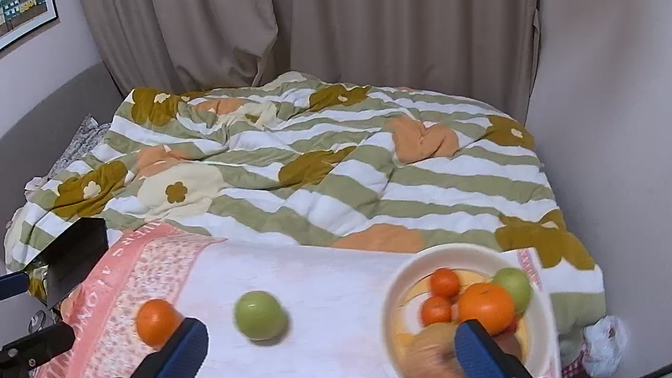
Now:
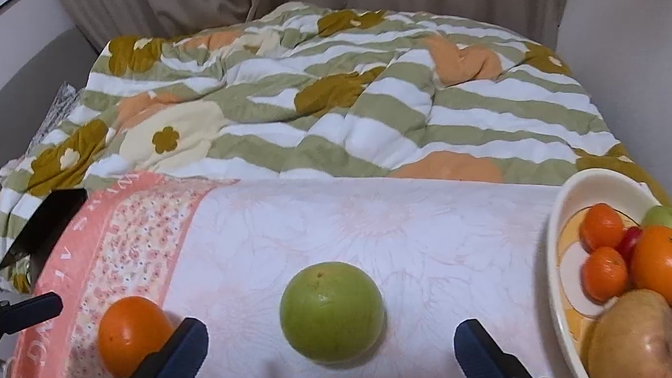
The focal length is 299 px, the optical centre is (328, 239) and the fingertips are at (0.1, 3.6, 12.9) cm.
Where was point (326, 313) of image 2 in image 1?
[252, 311]
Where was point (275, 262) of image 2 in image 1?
[238, 290]
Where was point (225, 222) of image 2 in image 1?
[214, 265]
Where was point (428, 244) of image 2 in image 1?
[318, 288]
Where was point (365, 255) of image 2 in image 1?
[284, 291]
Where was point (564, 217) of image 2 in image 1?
[413, 277]
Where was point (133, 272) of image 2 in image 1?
[156, 288]
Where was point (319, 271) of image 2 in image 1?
[252, 293]
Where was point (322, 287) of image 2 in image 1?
[252, 300]
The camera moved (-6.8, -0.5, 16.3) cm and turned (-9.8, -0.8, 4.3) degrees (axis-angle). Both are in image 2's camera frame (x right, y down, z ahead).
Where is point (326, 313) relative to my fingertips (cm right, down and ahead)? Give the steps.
Match in image 1: (252, 311)
Lens distortion: too large to triangulate
Depth ~ 13.0 cm
Right of the camera = (x - centre x) * depth / focal length = (326 - 328) * 13.0 / 299 = -0.1 cm
Down from the camera = (y - centre y) * depth / focal length = (313 - 239) * 13.0 / 299 = 3.2 cm
From the fingertips = (right, down, depth) - fingertips = (-0.1, 3.2, 13.0) - (0.1, 3.6, 12.9) = (-0.2, -0.4, 0.1) cm
Would closing now pinch that exact spot? yes
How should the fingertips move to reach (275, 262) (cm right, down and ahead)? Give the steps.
Match in image 1: (238, 290)
Lens distortion: too large to triangulate
Depth ~ 19.9 cm
Right of the camera = (x - centre x) * depth / focal length = (275 - 328) * 19.9 / 299 = -3.5 cm
Down from the camera = (y - centre y) * depth / focal length = (262 - 239) * 19.9 / 299 = 1.5 cm
From the fingertips = (right, down, depth) - fingertips = (-3.5, 1.5, 19.9) - (0.1, 3.6, 12.9) = (-3.6, -2.1, 7.0) cm
Would closing now pinch that exact spot? no
